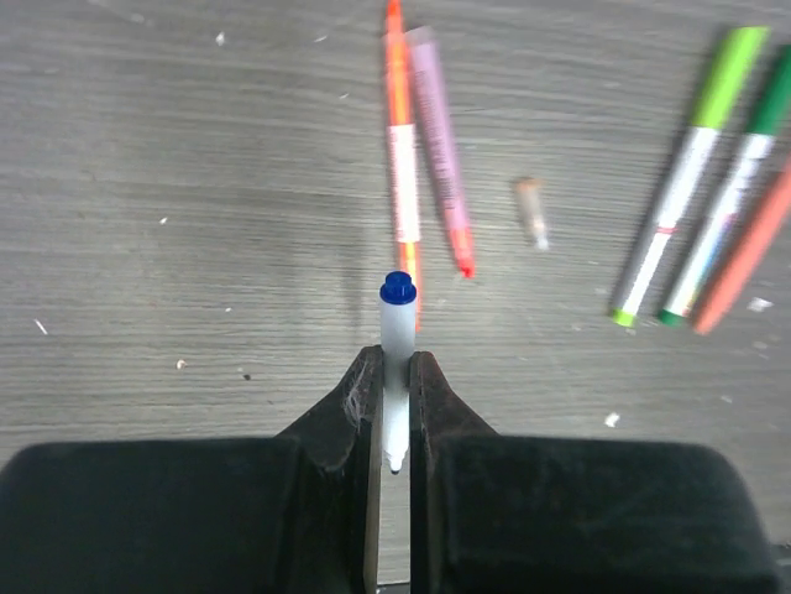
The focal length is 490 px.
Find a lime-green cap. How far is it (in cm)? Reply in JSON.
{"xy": [739, 46], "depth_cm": 20.5}
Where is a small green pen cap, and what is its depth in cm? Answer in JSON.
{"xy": [773, 104], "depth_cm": 22.1}
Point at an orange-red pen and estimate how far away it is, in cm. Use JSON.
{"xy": [402, 126], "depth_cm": 19.3}
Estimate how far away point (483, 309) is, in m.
0.240
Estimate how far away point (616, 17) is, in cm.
20.2
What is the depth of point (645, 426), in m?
0.291
